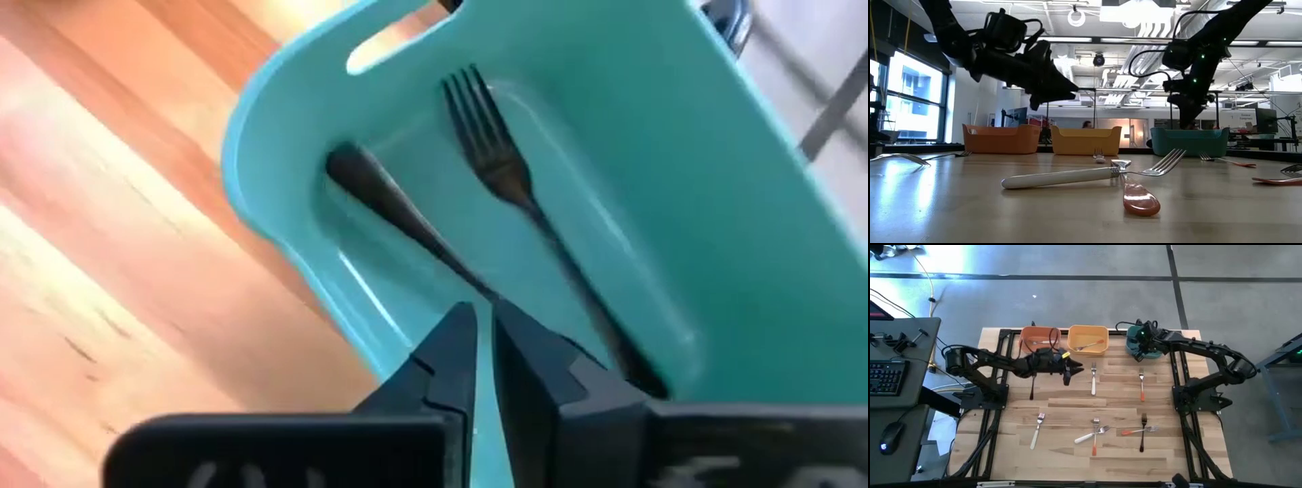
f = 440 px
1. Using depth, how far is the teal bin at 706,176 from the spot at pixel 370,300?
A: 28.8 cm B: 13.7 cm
B
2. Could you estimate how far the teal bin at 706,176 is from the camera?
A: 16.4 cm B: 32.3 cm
A
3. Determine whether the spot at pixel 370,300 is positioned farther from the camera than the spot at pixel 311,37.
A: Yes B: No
A
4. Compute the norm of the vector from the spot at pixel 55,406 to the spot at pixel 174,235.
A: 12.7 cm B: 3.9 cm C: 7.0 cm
C
